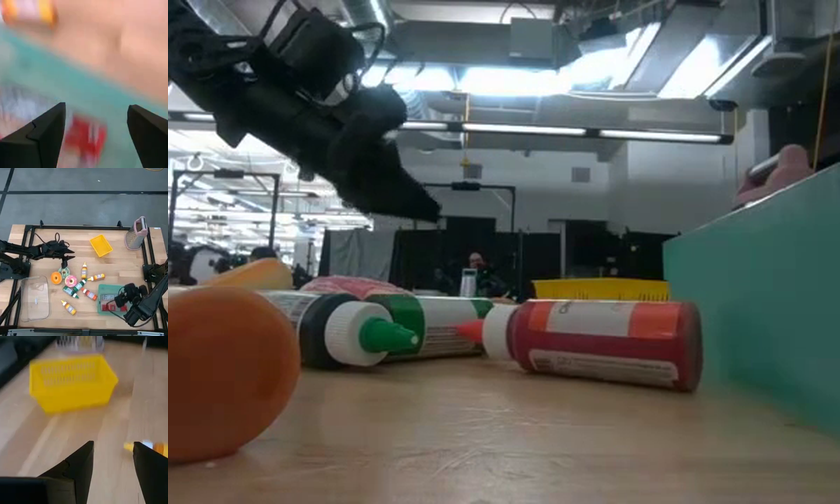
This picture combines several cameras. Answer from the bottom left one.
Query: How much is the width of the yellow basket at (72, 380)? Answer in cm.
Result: Approximately 15.3 centimetres
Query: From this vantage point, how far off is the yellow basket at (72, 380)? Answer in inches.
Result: Approximately 13.7 inches
